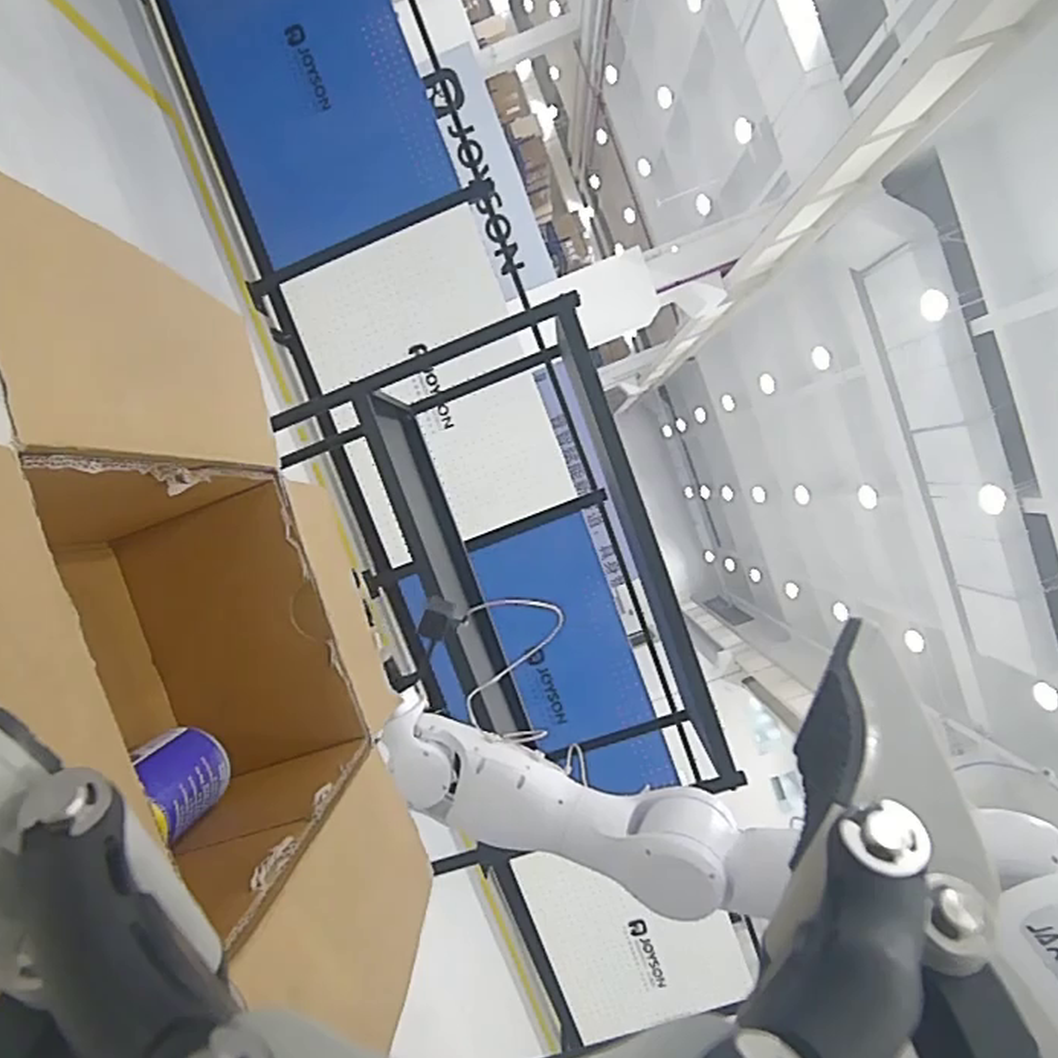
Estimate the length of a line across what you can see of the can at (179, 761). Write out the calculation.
Real size ≈ 6.2 cm
Opposite edges: (166, 732), (204, 815)
Size in the image = sqrt((204 - 166)^2 + (815 - 732)^2) = 91 px
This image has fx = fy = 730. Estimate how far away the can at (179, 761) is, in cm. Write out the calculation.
Depth = focal length * real size / size in the image = 730 * 6.2 / 91 = 49.7 cm
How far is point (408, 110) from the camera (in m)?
3.048
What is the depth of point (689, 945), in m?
3.524
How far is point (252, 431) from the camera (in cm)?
53.7
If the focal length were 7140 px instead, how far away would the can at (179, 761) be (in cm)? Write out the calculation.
Depth = focal length * real size / size in the image = 7140 * 6.2 / 91 = 486.5 cm
